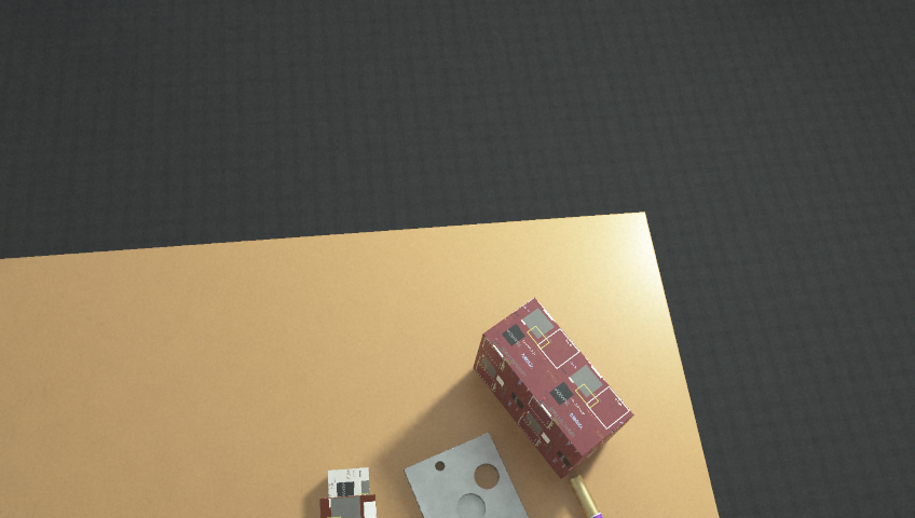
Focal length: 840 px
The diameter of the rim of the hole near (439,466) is 1.2 cm.
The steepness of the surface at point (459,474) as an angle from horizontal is 0 degrees.
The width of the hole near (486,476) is 3.2 cm.
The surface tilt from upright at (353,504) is 79 degrees.
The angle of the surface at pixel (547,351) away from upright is 90 degrees.
